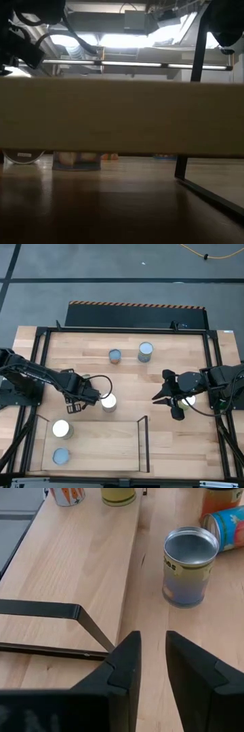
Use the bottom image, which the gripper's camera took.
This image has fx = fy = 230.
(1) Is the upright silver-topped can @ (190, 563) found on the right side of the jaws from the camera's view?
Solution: yes
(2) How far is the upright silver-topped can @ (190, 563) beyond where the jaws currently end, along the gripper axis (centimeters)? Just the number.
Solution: 17.3
